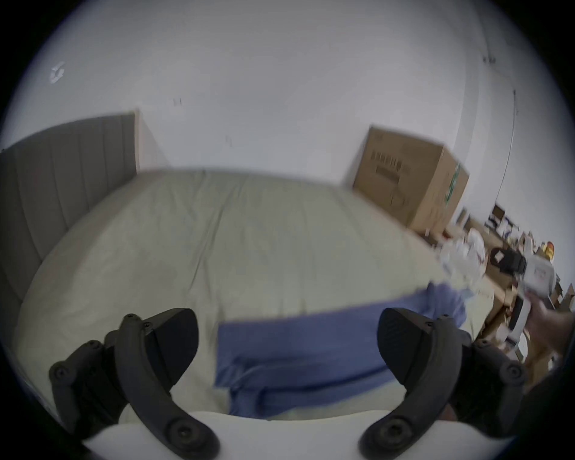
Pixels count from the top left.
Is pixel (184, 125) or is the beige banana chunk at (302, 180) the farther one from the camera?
No beige banana chunk visible.
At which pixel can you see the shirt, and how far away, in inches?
(311, 353), 9.0 inches
